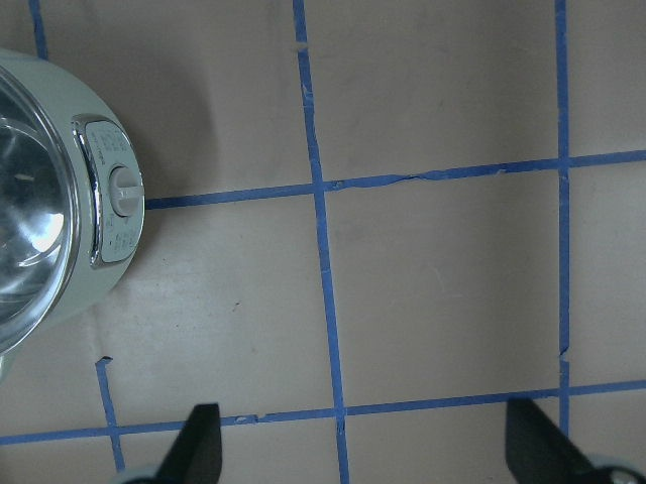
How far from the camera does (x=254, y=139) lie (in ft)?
1.464

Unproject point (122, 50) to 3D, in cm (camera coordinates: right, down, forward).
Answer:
(-19.2, -17.5, 43.2)

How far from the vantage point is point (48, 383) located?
49.2cm

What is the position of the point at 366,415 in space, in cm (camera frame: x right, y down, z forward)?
(4.0, 18.9, 49.6)

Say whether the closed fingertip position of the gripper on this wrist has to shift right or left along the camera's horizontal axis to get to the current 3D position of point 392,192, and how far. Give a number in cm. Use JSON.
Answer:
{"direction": "right", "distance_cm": 5.0}

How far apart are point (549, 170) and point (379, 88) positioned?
0.600 ft

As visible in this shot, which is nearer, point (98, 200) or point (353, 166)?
point (98, 200)

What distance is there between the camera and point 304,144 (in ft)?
1.466

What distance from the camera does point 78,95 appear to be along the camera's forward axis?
0.366 metres

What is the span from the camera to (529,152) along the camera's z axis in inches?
17.59

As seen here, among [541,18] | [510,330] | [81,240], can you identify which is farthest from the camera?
[510,330]

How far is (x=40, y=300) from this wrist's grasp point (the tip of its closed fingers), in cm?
28.4

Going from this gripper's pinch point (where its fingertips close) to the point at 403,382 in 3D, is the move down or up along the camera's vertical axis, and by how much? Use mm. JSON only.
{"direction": "down", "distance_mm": 91}

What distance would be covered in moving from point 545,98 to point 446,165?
4.34 inches

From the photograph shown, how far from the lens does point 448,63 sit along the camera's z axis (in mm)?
433

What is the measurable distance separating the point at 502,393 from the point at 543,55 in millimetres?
339

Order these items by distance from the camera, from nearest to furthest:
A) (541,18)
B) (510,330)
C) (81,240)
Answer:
(81,240)
(541,18)
(510,330)

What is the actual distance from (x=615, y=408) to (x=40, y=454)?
62.2 cm

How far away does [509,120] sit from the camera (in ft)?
1.450

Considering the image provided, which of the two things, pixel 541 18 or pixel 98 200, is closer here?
pixel 98 200

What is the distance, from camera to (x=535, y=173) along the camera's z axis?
450mm

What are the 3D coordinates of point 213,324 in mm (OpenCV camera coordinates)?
(-119, 88, 479)

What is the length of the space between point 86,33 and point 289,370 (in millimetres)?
380

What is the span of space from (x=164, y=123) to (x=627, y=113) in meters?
0.440

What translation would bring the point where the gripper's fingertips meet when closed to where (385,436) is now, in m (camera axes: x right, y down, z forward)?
(0.049, 0.152, 0.341)

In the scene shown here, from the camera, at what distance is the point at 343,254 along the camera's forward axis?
466 millimetres

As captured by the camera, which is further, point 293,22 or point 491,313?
point 491,313
